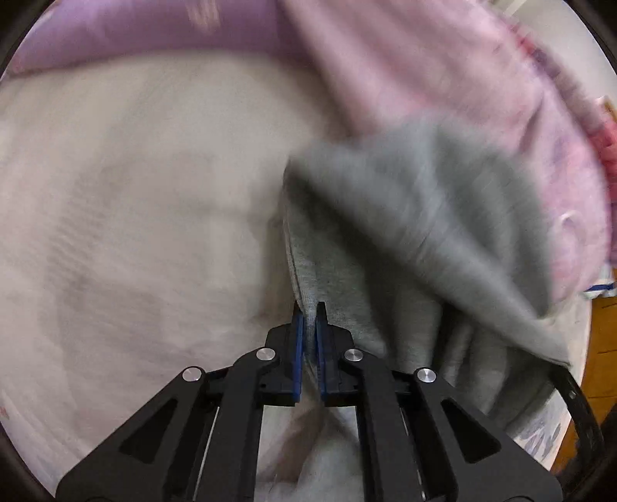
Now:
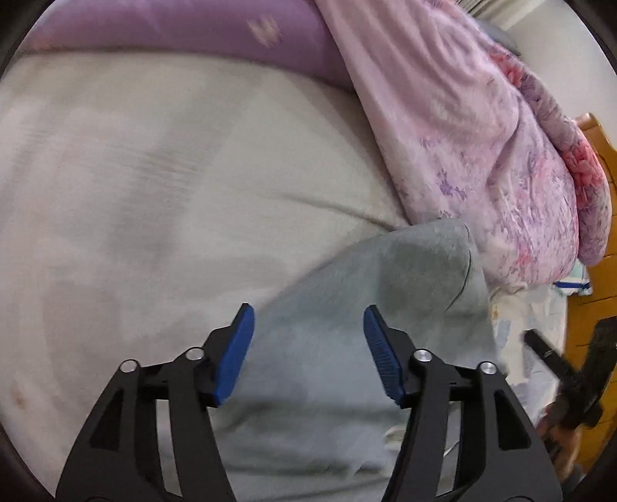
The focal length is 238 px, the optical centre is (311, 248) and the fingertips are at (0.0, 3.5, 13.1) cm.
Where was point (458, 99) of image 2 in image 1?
[461, 63]
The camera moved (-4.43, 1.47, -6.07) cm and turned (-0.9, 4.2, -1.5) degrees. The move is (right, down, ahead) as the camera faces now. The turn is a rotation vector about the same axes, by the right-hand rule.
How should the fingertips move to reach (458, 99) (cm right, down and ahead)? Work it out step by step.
Match in image 1: (461, 63)
Lens distortion: too large to triangulate
Depth by eye ≈ 18.8 cm
Right of the camera ≈ 16.5 cm
Down from the camera ≈ -16.7 cm
From the fingertips = (right, down, depth) - fingertips = (16.5, -16.7, 18.8) - (0.0, 3.5, 13.1) = (16.5, -20.2, 5.7) cm
Would the fingertips close on that exact spot? no
